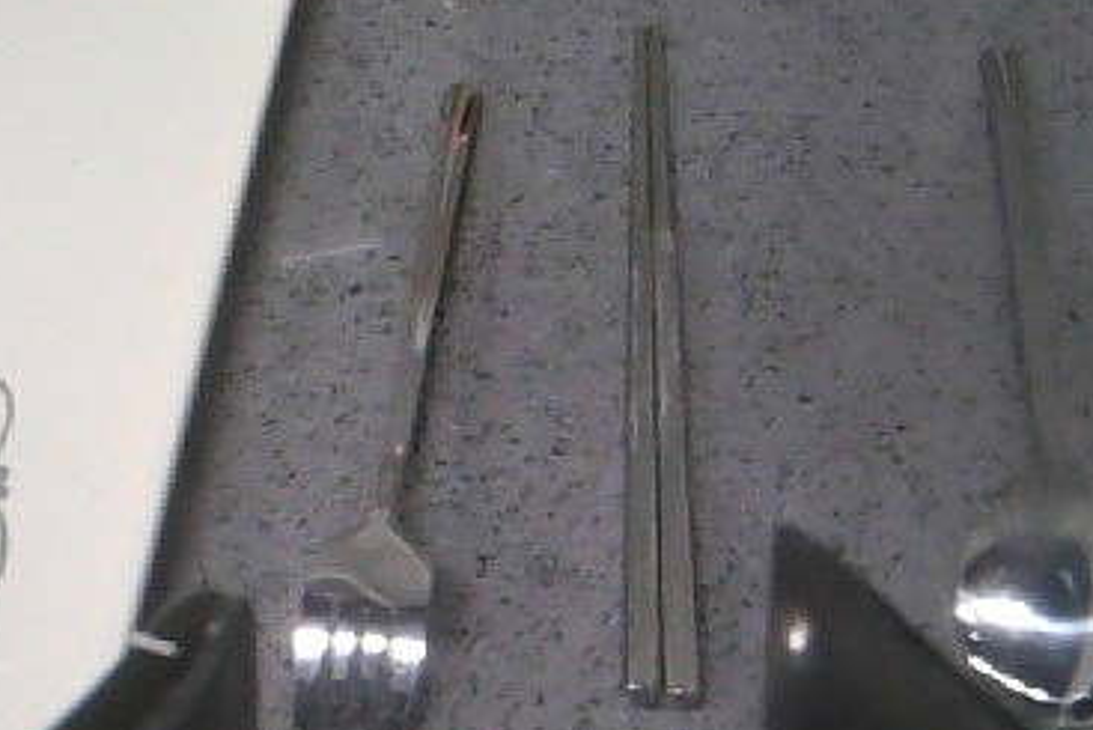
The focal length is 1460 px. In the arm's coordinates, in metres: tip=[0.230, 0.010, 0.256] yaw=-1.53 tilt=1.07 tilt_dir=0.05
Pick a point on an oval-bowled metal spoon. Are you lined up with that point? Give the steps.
Oval-bowled metal spoon: at (1043, 505)
Where the gripper would land, going straight down: below the picture
Error right in the picture ~ 0.102 m
Error up in the picture ~ 0.107 m
Picture right, in the arm's axes = (cos(yaw), sin(yaw)) = (cos(-1.53), sin(-1.53)) = (0.041, -0.999)
Picture up, in the arm's axes = (-sin(yaw), cos(yaw)) = (0.999, 0.041)
Move = error right * picture right + error up * picture up = 0.102 * (0.041, -0.999) + 0.107 * (0.999, 0.041) = (0.111, -0.098) m
Goal = tip + move = (0.230, 0.010) + (0.111, -0.098) = (0.341, -0.088) m
Distance to move = sqrt(0.111**2 + (-0.098)**2) = 0.148 m
Lined up (within 0.02 m)? 0.148 >= 0.02, so no
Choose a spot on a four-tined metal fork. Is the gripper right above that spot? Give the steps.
Four-tined metal fork: at (388, 561)
Where the gripper would land, going straight down: below the picture
Error right in the picture ~ -0.028 m
Error up in the picture ~ 0.092 m
Picture right, in the arm's axes = (cos(yaw), sin(yaw)) = (cos(-1.53), sin(-1.53)) = (0.041, -0.999)
Picture up, in the arm's axes = (-sin(yaw), cos(yaw)) = (0.999, 0.041)
Move = error right * picture right + error up * picture up = -0.028 * (0.041, -0.999) + 0.092 * (0.999, 0.041) = (0.091, 0.032) m
Goal = tip + move = (0.230, 0.010) + (0.091, 0.032) = (0.321, 0.042) m
Distance to move = sqrt(0.091**2 + 0.032**2) = 0.096 m
Lined up (within 0.02 m)? 0.096 >= 0.02, so no
